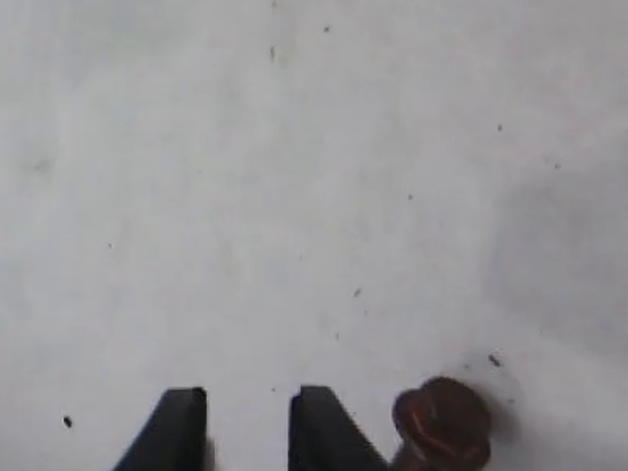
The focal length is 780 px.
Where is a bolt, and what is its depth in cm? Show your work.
Position in the image: (444, 419)
Edges: (402, 435), (488, 438)
Size in the image = √((488 − 402)² + (438 − 435)²) = 86 px
True size ≈ 1.6 cm
Distance from the camera = focal length × true size ÷ size in the image = 780 × 1.6 ÷ 86 = 14.5 cm
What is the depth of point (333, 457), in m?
0.09
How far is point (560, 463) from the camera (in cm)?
15.0
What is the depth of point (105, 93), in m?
0.24
